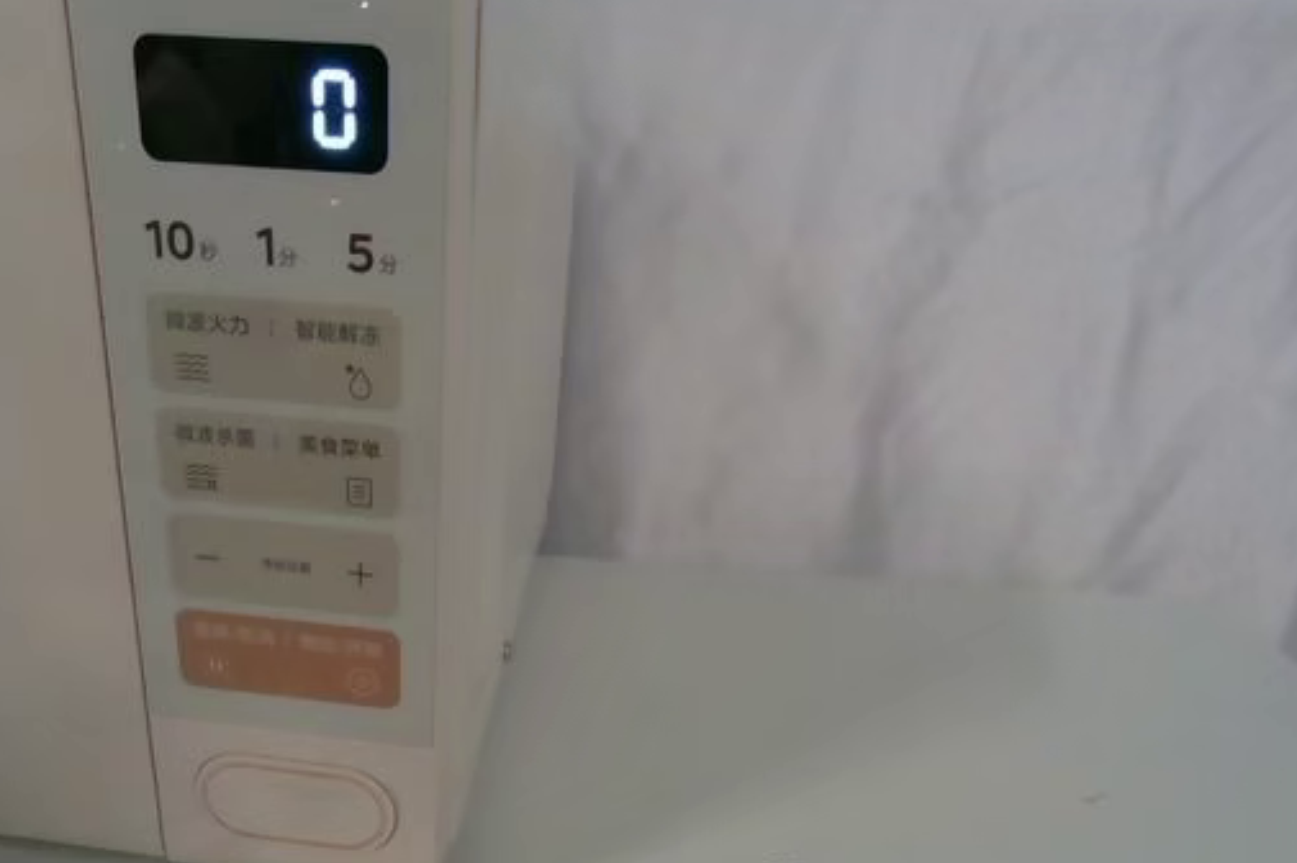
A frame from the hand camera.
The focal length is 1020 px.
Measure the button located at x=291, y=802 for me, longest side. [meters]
It comes to about 0.056 m.
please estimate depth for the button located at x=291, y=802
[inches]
11.0 in.
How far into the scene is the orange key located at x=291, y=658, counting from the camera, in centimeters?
About 25.9 cm.
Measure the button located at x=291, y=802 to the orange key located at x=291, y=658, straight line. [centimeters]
Estimated: 4.7 cm.
